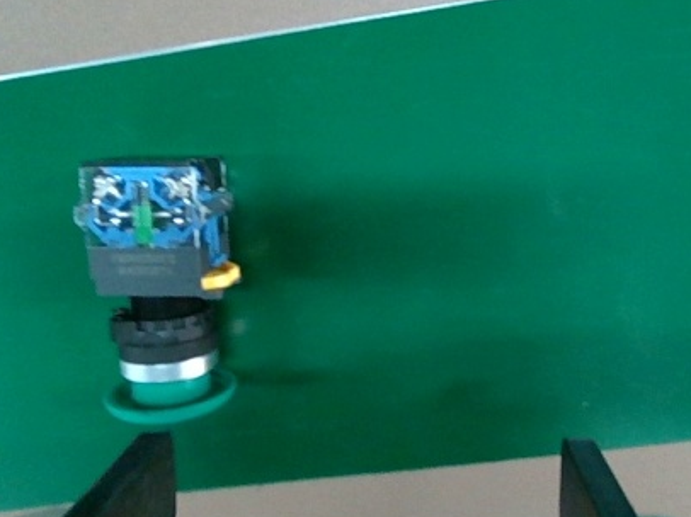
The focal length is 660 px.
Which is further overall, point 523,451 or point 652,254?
point 523,451

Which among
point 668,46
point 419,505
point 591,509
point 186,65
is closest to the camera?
point 591,509

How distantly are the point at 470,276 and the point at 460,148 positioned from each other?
40 millimetres

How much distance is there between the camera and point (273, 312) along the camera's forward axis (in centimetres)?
21.8

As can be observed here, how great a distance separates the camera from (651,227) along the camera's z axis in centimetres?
19.4

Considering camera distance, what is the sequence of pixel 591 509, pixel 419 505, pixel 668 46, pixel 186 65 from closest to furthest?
pixel 591 509
pixel 668 46
pixel 186 65
pixel 419 505

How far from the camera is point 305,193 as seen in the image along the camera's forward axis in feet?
0.679

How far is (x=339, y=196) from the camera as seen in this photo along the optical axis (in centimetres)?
20.6

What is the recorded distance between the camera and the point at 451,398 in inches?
8.55

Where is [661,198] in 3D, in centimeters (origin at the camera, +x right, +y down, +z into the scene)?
(9.6, -1.8, 19.1)

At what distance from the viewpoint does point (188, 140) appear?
208 mm

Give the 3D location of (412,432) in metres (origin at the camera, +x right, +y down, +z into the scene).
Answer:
(0.023, 0.058, 0.222)

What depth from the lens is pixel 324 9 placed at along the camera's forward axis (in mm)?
262

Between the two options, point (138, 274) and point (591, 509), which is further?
point (138, 274)

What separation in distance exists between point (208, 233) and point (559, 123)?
0.352ft

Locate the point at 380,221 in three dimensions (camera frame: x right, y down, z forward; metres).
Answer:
(0.011, -0.012, 0.206)

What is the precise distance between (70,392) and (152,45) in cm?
14.0

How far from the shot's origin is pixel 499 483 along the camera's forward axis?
305mm

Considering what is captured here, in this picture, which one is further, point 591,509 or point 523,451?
point 523,451

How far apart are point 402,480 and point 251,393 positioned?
0.387 ft

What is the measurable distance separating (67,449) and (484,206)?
16.6 centimetres

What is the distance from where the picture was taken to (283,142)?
0.668 ft

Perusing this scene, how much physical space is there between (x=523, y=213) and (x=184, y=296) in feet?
0.340
